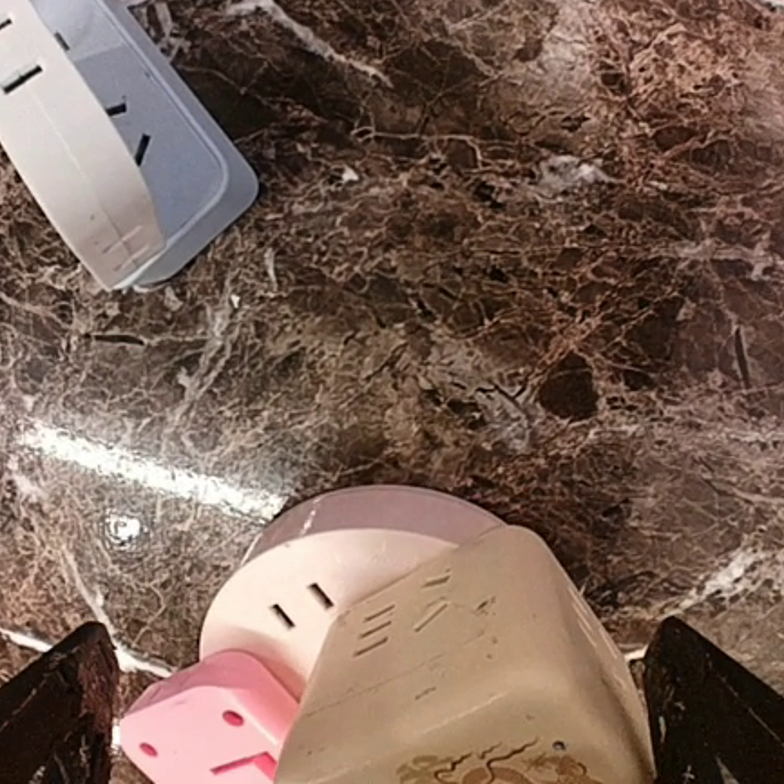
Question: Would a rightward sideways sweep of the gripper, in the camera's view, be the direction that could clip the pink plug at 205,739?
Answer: No

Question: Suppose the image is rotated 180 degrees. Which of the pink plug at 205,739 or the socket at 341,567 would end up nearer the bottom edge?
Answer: The socket

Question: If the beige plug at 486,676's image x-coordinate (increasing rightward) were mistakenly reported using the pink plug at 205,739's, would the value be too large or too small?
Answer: Too small

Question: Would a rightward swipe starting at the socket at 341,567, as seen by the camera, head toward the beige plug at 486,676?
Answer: Yes

